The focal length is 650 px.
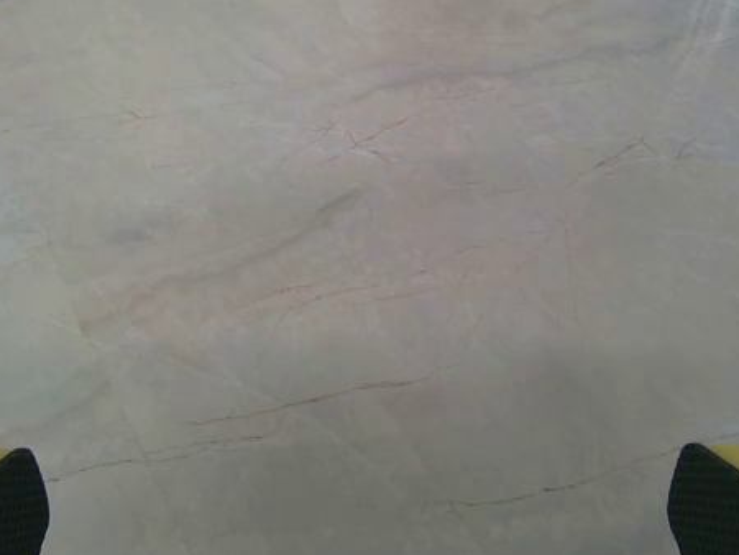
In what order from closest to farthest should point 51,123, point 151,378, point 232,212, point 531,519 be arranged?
point 531,519 < point 151,378 < point 232,212 < point 51,123

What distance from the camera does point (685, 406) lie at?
0.553 feet

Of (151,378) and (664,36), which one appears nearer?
(151,378)

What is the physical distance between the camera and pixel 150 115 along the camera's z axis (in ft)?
0.787

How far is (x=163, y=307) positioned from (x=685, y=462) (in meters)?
0.144

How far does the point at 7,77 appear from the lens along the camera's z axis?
0.257 m

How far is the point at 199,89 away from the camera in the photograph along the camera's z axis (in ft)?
0.812

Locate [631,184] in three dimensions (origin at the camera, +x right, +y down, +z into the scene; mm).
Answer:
(86, -31, 213)

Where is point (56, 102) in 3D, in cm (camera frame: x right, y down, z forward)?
(-12.4, -6.9, 24.6)

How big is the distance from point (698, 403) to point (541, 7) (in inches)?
7.15

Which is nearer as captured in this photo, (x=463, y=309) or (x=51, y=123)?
(x=463, y=309)

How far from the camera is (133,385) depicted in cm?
17.6

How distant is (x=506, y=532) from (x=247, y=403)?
7.1cm

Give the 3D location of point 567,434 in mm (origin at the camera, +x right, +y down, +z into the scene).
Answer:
(49, 39, 165)

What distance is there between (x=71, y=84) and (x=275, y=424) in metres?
0.173

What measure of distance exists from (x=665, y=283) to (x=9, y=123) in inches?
9.40

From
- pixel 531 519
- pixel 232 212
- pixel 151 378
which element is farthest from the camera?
pixel 232 212

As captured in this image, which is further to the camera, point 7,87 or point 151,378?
point 7,87

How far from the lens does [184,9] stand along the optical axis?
11.08 inches

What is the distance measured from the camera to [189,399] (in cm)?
17.3

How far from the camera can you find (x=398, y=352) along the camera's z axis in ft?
0.590

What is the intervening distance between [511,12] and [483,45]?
0.088 feet

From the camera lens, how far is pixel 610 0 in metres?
0.274
